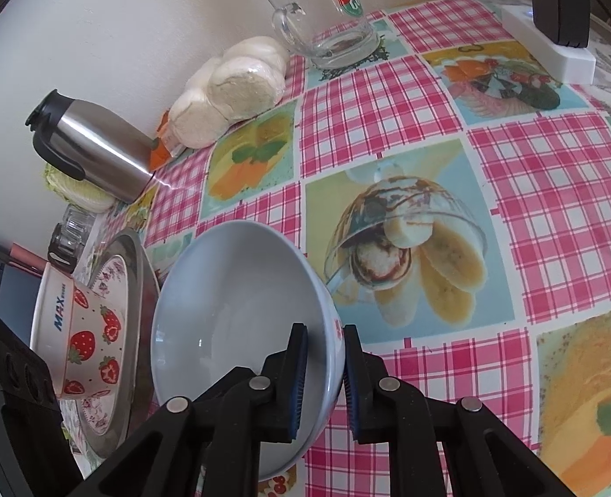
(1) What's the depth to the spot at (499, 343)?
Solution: 9.7 cm
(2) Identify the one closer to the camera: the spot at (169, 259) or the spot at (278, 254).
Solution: the spot at (278, 254)
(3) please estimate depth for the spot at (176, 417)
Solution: 6.1 cm
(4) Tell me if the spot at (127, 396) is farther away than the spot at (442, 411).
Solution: yes
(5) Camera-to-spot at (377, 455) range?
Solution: 10.5 cm
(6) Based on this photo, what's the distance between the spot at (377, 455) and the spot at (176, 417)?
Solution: 10.3 cm
